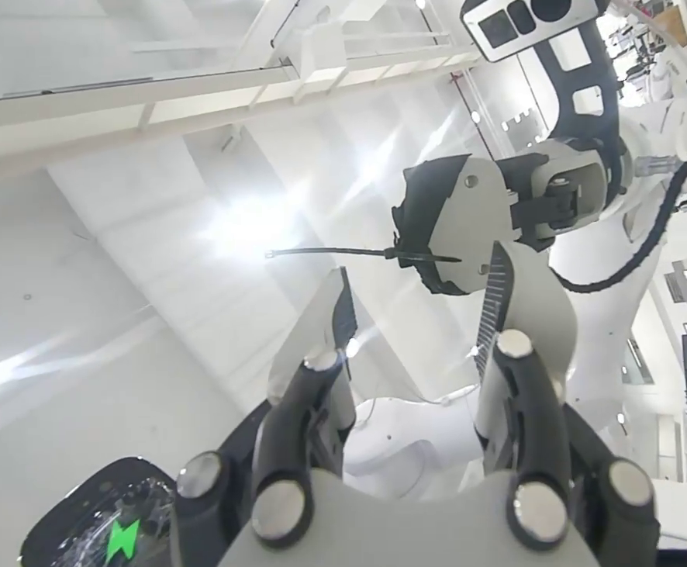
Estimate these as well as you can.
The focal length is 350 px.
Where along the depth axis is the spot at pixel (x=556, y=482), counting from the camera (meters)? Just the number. 0.057
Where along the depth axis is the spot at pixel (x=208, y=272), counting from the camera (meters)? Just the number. 4.843
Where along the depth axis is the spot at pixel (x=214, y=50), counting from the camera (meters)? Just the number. 4.527
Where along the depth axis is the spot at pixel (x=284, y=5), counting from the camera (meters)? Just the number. 4.853
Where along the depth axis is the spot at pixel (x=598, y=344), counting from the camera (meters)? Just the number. 0.326
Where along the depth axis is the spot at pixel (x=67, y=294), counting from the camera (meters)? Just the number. 4.495
